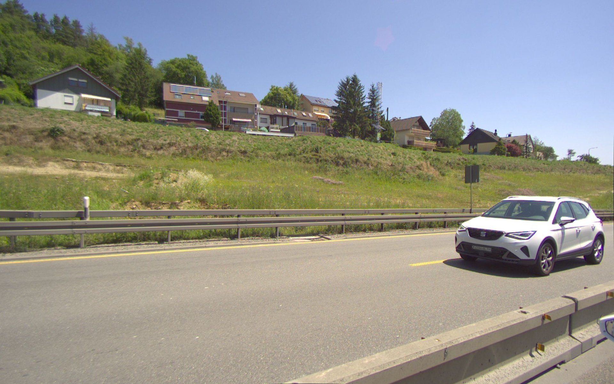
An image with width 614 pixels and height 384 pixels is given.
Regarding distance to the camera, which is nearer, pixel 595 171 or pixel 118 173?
pixel 118 173

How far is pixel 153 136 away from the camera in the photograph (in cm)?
3800

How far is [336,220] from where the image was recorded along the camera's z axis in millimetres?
11317

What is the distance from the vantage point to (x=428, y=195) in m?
31.2

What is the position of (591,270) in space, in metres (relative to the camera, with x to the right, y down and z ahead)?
(5.84, 1.52, 6.52)

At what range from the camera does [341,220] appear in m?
11.5

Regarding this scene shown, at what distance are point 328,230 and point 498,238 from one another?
5.82 m

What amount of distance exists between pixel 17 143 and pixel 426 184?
4247 centimetres

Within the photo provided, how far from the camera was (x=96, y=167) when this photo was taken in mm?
29718

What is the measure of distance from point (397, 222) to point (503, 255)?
598 centimetres

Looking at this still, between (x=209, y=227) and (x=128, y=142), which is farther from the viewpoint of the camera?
(x=128, y=142)

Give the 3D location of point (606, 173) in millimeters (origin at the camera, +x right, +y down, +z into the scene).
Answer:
(71475, -4769, 75670)

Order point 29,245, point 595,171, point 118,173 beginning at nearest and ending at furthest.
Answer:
1. point 29,245
2. point 118,173
3. point 595,171

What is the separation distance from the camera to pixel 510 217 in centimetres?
715

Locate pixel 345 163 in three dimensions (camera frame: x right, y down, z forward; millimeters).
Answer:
(4714, -3857, 40587)

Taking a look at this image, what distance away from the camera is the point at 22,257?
6477 mm

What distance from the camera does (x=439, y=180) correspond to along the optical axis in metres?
40.9

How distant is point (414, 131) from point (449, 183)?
40052mm

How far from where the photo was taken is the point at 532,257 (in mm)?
6533

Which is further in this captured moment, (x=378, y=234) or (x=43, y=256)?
(x=378, y=234)

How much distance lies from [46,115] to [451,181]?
1898 inches

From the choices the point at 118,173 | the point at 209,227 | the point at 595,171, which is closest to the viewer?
the point at 209,227

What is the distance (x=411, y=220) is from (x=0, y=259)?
1339 cm
